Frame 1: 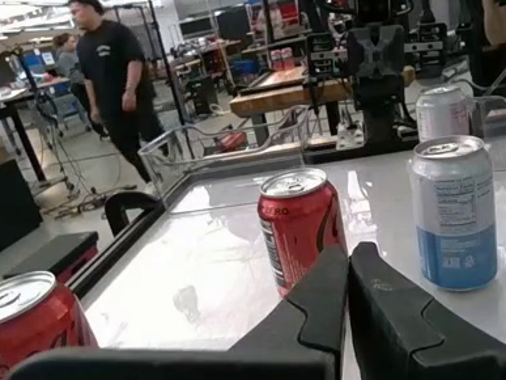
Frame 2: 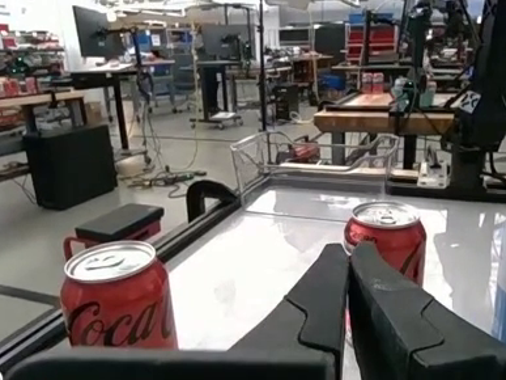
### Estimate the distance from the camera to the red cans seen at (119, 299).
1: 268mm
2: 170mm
1

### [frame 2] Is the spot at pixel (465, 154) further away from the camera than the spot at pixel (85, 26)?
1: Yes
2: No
2

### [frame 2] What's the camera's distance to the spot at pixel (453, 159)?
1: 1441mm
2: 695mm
2

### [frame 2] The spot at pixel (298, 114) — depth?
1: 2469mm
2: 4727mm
2

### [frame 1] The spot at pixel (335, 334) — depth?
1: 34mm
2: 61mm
2

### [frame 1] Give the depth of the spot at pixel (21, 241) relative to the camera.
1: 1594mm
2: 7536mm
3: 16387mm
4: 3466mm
4

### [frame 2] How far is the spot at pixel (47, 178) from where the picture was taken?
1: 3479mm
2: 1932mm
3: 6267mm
1

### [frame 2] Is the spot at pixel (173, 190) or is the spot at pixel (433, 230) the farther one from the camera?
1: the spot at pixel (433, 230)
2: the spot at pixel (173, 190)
2

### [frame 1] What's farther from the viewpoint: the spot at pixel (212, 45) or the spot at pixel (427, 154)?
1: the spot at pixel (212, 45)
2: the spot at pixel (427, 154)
1

